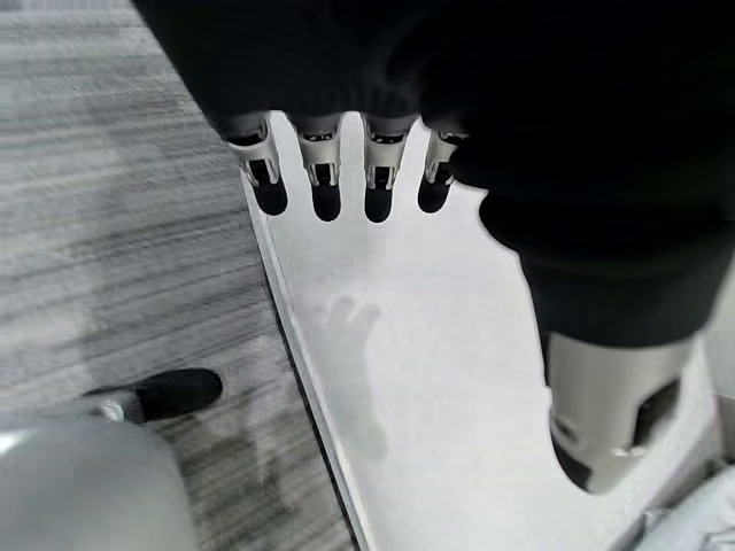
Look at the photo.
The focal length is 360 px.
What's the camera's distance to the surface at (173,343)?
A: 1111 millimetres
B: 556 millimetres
B
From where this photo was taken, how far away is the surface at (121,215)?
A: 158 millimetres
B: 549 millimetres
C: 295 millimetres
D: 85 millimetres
B
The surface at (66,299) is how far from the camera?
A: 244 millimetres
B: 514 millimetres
B
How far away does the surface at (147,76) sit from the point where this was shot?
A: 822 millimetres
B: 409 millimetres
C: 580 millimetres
C
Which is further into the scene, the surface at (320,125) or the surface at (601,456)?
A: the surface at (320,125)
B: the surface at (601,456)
A
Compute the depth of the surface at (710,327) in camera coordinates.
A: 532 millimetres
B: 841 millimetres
A
